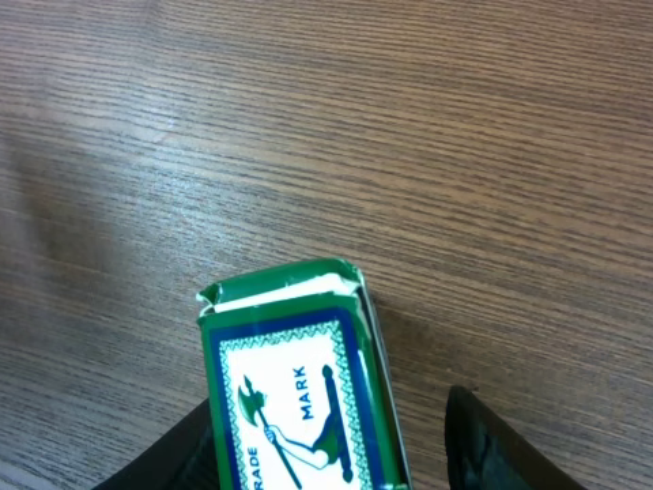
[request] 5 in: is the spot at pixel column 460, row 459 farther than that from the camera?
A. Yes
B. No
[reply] B
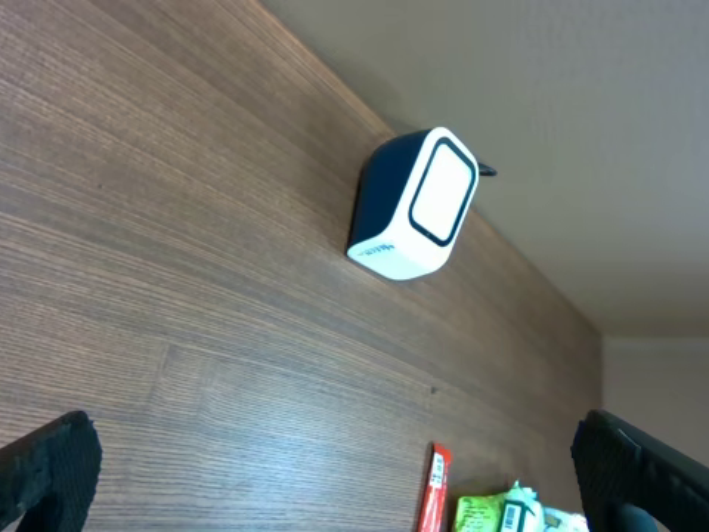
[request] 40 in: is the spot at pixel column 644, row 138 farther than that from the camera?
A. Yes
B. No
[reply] B
